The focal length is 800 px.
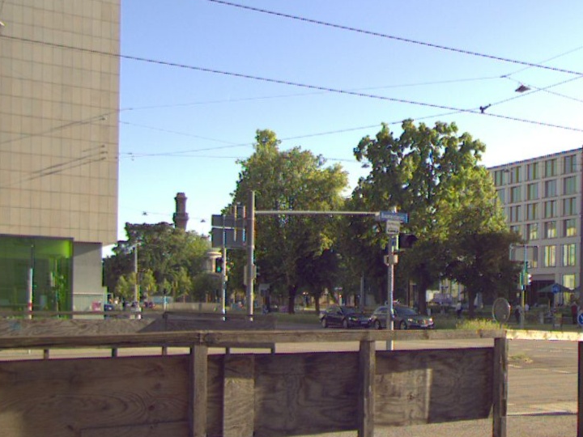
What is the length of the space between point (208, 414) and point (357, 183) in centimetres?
6723

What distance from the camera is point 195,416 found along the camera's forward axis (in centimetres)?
568

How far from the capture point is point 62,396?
5374 millimetres

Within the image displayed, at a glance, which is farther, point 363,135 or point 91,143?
point 363,135

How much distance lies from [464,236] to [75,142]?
29878 millimetres

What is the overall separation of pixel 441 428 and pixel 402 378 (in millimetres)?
1730

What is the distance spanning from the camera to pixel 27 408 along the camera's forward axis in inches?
209

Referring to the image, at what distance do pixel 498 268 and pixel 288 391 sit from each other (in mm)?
54230

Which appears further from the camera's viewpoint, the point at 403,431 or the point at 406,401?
the point at 403,431

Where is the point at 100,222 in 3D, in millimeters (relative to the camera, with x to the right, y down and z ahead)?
(-9184, 246, 39966)

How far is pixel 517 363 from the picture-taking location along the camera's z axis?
56.5 feet

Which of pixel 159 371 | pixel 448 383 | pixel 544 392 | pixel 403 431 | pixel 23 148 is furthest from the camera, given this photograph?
pixel 23 148

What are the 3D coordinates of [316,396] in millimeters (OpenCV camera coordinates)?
(203, 1369, 6261)

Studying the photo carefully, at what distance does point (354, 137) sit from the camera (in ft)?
220

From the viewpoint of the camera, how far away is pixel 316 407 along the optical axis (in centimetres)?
623

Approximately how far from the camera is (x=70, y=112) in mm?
39789

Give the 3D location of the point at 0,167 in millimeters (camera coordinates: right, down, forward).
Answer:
(-13229, -2116, 38238)

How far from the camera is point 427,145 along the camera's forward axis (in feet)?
219

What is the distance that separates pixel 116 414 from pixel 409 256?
61714 mm

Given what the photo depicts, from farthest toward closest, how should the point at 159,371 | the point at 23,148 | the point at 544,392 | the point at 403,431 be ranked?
the point at 23,148 → the point at 544,392 → the point at 403,431 → the point at 159,371

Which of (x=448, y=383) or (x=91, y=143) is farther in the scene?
(x=91, y=143)

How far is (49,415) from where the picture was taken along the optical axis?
535 cm

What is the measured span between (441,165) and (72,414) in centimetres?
6318
